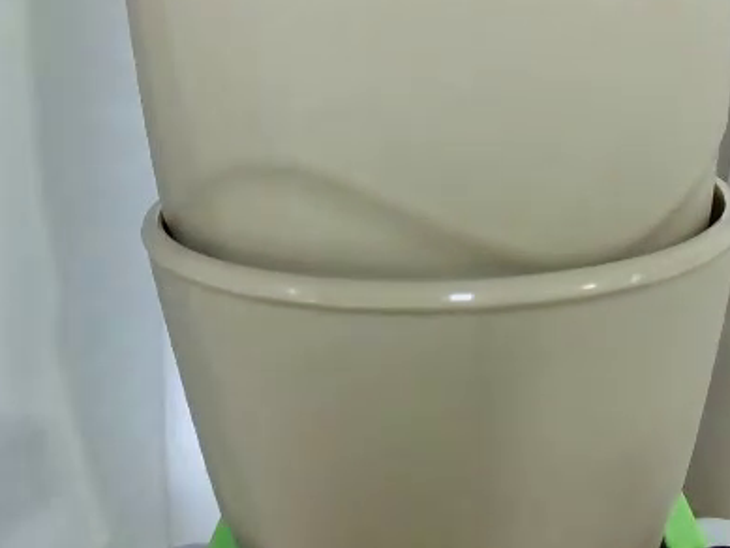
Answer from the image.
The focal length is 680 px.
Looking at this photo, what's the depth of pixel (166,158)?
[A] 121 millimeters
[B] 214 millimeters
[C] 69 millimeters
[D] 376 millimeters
C

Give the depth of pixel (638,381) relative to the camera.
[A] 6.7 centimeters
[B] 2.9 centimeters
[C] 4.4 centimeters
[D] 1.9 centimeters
A

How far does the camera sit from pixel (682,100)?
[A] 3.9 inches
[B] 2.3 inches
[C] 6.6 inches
B

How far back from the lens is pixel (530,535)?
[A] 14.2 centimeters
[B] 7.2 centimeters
B

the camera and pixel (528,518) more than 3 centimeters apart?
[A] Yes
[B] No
A

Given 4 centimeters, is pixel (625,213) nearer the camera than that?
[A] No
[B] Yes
A

